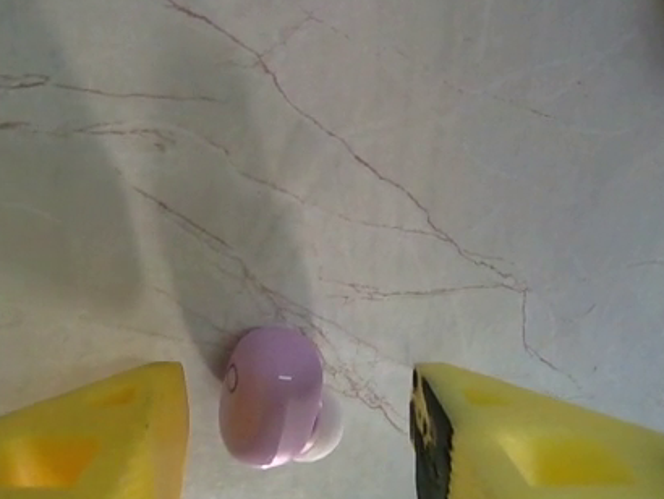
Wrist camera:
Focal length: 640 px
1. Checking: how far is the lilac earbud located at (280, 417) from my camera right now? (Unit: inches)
3.6
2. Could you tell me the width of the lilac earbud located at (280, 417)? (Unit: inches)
0.6
